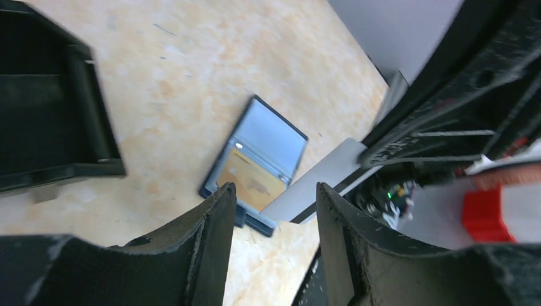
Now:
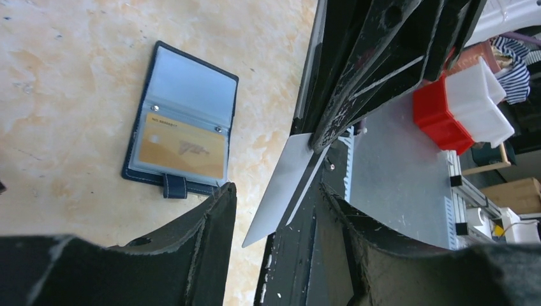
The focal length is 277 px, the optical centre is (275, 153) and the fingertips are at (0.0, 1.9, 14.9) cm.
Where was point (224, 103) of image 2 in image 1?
[291, 156]
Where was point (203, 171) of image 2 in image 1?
[261, 209]
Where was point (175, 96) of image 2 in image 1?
[255, 140]
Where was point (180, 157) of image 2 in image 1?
[247, 191]
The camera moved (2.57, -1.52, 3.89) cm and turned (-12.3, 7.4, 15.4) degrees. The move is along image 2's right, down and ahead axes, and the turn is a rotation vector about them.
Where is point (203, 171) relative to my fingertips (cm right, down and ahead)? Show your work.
Match in image 1: (261, 209)
Lens distortion: small
With the camera's turn undone = (261, 209) rotated by (12.3, -7.4, -15.4) degrees = (233, 156)
Parallax in x = 233 − 203 = 30 px
Pixels from centre = 233 − 275 = -42 px
Depth = (focal length × move right − pixels from centre × move ahead) ÷ parallax = (277 × 2.57 − (-42) × 3.89) ÷ 30 = (711.89 − (-163.38)) ÷ 30 = 875.27 ÷ 30 = 29.2 cm
Right of the camera = (x − centre x) × depth ÷ focal length = (203 − 275) × 29.2 ÷ 277 = -7.6 cm
Down from the camera = (y − centre y) × depth ÷ focal length = (171 − 153) × 29.2 ÷ 277 = 1.9 cm
From the fingertips = (right, down, depth) − fingertips = (-7.6, 1.9, 29.2) − (0.0, 1.9, 14.9) = (-7.6, 0.0, 14.3) cm
Between the fingers? no
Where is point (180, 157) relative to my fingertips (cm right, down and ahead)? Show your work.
Match in image 1: (247, 191)
Lens distortion: small
With the camera's turn undone = (247, 191) rotated by (12.3, -7.4, -15.4) degrees = (214, 143)
Parallax in x = 214 − 180 = 34 px
Pixels from centre = 214 − 275 = -61 px
Depth = (focal length × move right − pixels from centre × move ahead) ÷ parallax = (277 × 2.57 − (-61) × 3.89) ÷ 34 = (711.89 − (-237.29)) ÷ 34 = 949.18 ÷ 34 = 27.9 cm
Right of the camera = (x − centre x) × depth ÷ focal length = (180 − 275) × 27.9 ÷ 277 = -9.6 cm
Down from the camera = (y − centre y) × depth ÷ focal length = (157 − 153) × 27.9 ÷ 277 = 0.4 cm
From the fingertips = (right, down, depth) − fingertips = (-9.6, 0.4, 27.9) − (0.0, 1.9, 14.9) = (-9.6, -1.5, 13.0) cm
Between the fingers? no
